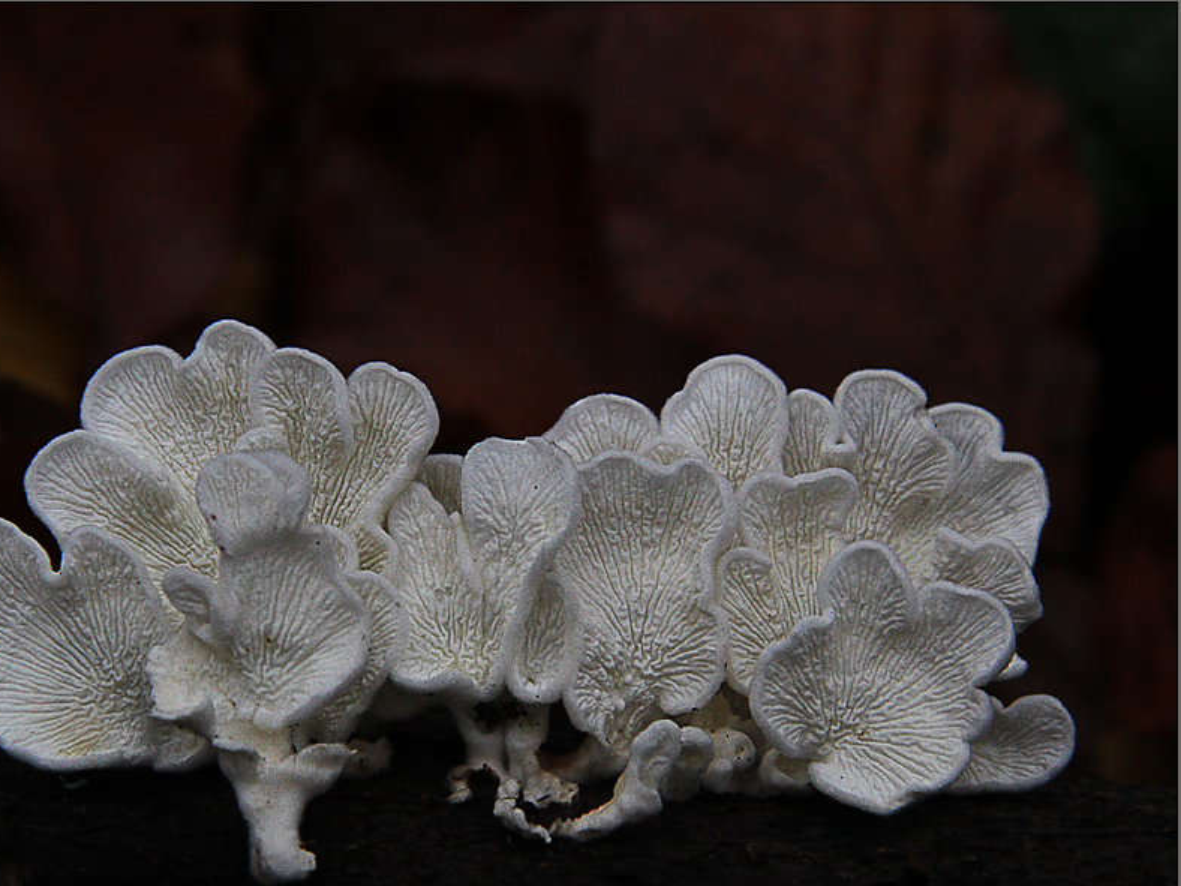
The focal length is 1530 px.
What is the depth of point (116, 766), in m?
0.08
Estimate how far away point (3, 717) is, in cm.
8.1
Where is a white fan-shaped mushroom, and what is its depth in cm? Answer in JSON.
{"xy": [487, 591], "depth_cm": 8.1}
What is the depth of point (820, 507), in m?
0.08
